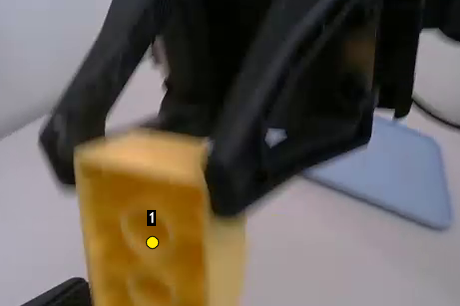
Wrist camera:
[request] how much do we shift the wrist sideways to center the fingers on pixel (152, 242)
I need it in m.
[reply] Left by 0.026 meters.
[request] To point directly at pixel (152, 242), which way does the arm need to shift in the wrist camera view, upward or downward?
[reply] Up.
